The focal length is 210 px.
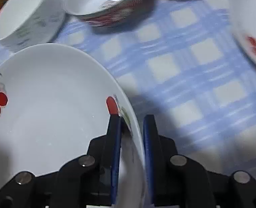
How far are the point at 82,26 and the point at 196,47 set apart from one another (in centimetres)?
18.1

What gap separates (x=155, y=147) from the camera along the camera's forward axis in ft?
0.311

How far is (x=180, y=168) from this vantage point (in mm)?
78

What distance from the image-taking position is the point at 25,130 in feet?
0.594

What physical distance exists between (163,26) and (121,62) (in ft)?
0.229

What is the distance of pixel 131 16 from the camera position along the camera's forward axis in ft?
0.876

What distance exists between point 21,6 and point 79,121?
332mm

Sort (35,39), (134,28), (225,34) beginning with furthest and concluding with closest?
1. (35,39)
2. (134,28)
3. (225,34)

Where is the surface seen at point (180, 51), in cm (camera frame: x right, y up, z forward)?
(5.9, 5.7, 22.0)

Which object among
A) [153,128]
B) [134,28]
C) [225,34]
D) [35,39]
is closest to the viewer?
[153,128]

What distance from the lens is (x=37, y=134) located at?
0.576 ft

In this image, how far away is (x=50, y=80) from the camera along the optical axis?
17.0cm

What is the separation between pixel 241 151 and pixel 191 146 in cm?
4.9

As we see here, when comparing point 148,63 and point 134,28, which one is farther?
point 134,28

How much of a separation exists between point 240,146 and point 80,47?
241 mm

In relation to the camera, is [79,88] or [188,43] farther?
[188,43]

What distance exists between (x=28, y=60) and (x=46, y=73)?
22 mm

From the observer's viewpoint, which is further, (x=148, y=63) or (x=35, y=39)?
(x=35, y=39)

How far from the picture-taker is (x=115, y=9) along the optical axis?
22.0 cm

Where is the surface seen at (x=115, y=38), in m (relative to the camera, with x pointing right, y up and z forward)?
(-0.017, 0.085, 0.261)

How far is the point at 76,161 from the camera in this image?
0.083 m

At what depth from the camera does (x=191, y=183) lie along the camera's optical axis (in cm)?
7.0

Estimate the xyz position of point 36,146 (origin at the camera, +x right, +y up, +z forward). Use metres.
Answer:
(-0.083, -0.041, 0.174)
